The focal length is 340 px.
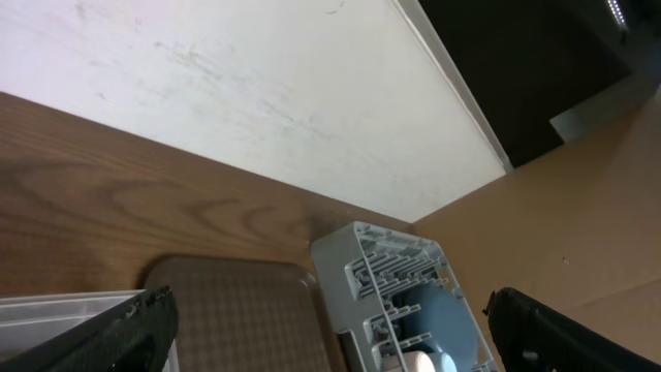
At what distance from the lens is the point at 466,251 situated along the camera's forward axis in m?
1.090

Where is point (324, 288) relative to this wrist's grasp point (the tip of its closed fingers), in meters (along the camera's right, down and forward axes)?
(-0.014, 0.147, 0.498)

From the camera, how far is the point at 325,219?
0.744 m

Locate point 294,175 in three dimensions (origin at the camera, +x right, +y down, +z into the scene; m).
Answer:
(-0.077, -0.023, 0.676)

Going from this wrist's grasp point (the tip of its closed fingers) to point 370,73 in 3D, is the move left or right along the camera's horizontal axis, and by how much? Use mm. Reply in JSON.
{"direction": "right", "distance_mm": 56}

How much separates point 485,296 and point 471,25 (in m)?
0.798

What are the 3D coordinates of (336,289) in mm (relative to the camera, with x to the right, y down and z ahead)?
(5, 179, 582)

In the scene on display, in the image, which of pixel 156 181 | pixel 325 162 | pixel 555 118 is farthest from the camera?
pixel 555 118

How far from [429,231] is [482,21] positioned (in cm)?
75.7

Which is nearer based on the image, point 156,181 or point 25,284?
point 25,284

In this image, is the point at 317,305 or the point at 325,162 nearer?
the point at 317,305

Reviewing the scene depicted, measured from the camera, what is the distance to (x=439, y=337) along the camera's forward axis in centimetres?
66.3

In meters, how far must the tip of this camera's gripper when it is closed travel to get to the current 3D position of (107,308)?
0.225

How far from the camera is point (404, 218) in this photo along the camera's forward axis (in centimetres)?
114.5

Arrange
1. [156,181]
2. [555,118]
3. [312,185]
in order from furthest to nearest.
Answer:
[555,118], [312,185], [156,181]

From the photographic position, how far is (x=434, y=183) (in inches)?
37.71

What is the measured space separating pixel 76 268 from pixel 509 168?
1098 mm

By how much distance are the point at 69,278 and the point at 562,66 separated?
984 mm

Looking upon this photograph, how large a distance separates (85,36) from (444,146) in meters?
0.682

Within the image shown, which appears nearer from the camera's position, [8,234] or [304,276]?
[8,234]

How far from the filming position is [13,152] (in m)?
0.326

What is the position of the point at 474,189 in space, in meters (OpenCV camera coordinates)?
(0.469, 0.010, 1.111)

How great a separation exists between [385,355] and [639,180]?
839 millimetres

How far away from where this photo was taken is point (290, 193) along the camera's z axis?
684 mm

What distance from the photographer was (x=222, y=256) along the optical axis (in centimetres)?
46.3

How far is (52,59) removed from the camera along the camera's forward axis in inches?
13.17

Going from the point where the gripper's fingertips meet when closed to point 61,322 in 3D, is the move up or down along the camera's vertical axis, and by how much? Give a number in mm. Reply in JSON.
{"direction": "down", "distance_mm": 60}
